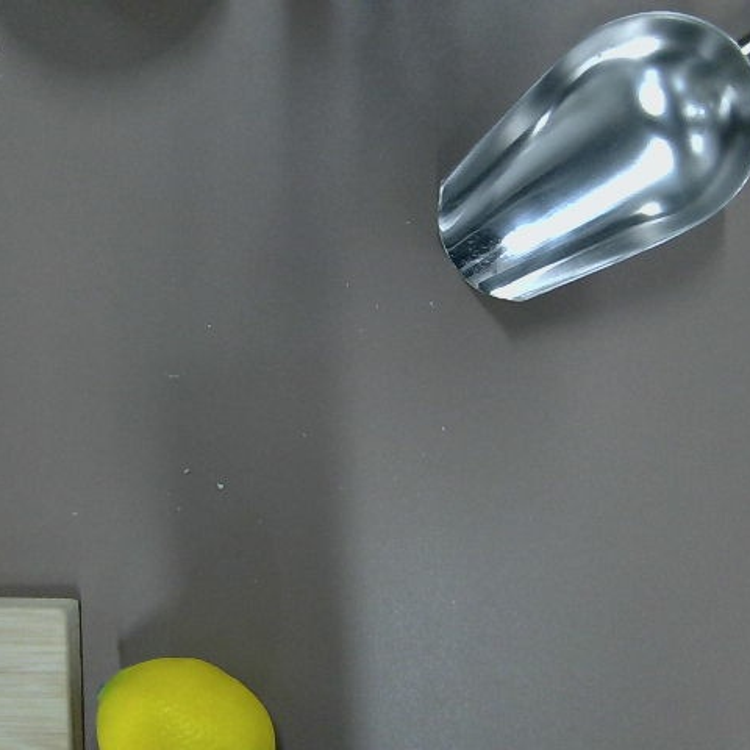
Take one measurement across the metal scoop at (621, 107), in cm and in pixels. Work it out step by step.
Physical size ≈ 9.8 cm
Edges: (567, 53), (721, 207)
Size in the image = sqrt((721 - 567)^2 + (207 - 53)^2) = 218 px
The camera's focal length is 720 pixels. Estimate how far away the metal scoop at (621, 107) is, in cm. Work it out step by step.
Depth = focal length * physical size / size in the image = 720 * 9.8 / 218 = 32.4 cm
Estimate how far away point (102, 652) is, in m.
0.381
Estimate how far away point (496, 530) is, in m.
0.362
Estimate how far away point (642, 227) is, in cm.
32.8
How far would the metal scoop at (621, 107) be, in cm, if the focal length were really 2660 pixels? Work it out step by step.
Depth = focal length * physical size / size in the image = 2660 * 9.8 / 218 = 119.6 cm
